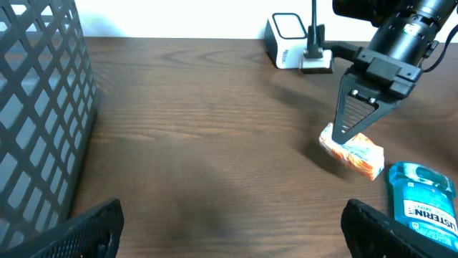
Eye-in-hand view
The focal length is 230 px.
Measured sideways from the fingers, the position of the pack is 0.156 m right.
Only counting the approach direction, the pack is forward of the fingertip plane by 0.168 m.
